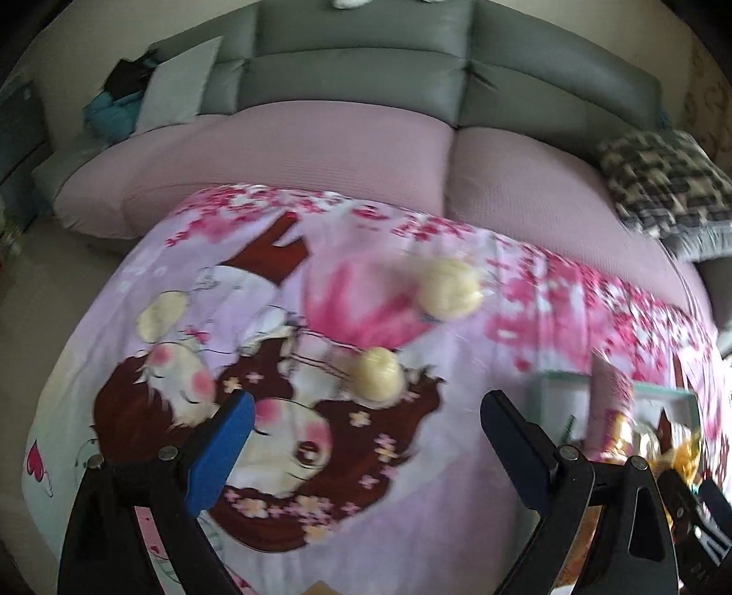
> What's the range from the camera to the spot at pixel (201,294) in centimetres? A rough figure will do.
The depth is 25 cm.
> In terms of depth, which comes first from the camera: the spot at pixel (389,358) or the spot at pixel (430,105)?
The spot at pixel (389,358) is nearer.
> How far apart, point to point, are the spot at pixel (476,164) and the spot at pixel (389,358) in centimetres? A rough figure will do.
approx 48 cm
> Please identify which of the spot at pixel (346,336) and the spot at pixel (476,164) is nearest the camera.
The spot at pixel (346,336), it seems.
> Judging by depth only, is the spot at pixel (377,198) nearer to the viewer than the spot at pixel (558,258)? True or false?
False.
